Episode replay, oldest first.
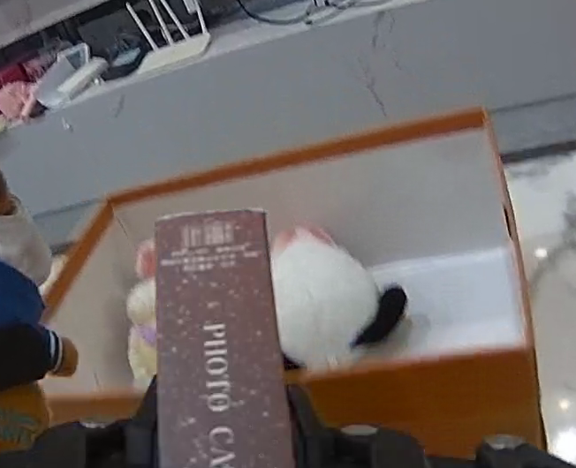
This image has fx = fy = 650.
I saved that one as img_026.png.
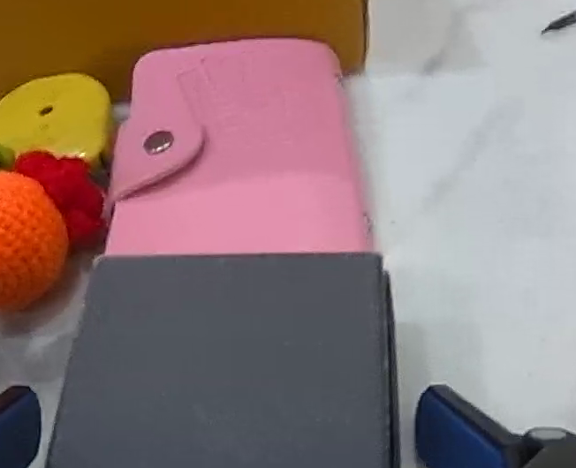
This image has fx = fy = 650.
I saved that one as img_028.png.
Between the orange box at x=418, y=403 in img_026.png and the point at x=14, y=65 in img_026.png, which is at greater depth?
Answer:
the point at x=14, y=65 in img_026.png
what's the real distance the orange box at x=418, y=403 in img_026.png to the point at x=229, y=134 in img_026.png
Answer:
145.2 cm
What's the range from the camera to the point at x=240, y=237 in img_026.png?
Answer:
12.5 cm
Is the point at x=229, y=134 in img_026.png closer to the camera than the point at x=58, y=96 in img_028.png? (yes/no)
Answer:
no
